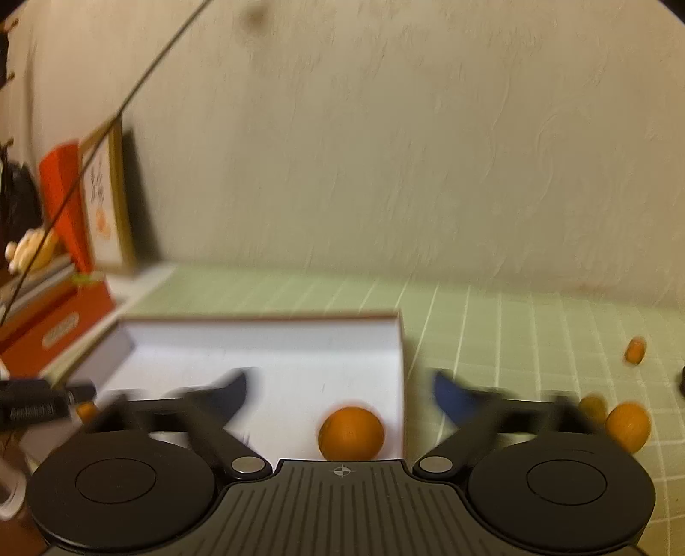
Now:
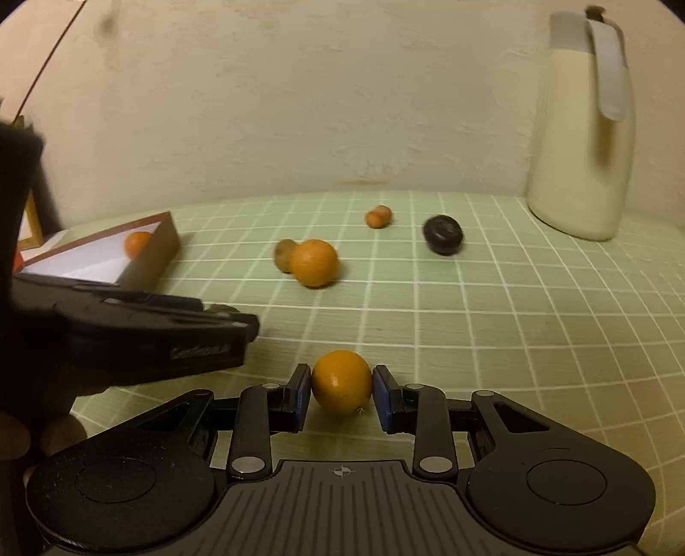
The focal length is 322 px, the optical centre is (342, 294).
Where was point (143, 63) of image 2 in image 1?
[315, 72]
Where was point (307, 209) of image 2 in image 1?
[551, 322]
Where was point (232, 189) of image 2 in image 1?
[430, 266]
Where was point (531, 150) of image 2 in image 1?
out of view
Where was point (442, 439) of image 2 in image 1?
on the gripper
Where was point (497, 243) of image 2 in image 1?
out of view
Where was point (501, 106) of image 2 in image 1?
out of view
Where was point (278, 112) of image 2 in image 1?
[511, 183]
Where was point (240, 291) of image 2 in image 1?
hidden
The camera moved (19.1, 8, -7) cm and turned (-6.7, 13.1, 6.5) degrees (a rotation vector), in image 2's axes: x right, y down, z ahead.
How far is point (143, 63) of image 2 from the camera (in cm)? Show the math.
Same point in image 1: (315, 72)
Lens distortion: too large to triangulate
Estimated depth ≈ 34.7 cm
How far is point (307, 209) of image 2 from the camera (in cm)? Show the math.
Same point in image 1: (551, 322)
Lens distortion: too large to triangulate
Estimated depth ≈ 39.2 cm
